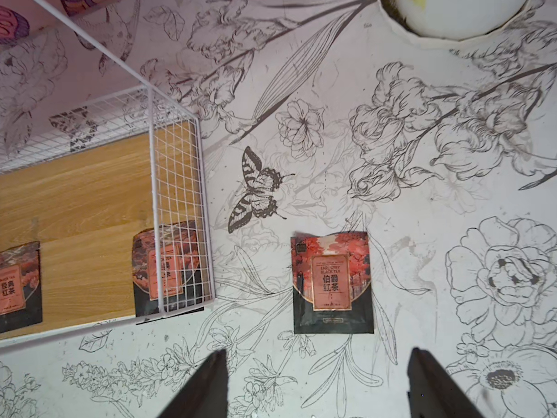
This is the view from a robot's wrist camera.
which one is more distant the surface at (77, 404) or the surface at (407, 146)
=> the surface at (77, 404)
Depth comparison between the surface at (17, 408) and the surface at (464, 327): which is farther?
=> the surface at (17, 408)
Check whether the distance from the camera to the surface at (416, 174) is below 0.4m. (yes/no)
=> yes
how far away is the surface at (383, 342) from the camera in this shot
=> 0.286m
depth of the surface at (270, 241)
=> 0.334m
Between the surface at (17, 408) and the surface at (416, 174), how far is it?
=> 0.517m
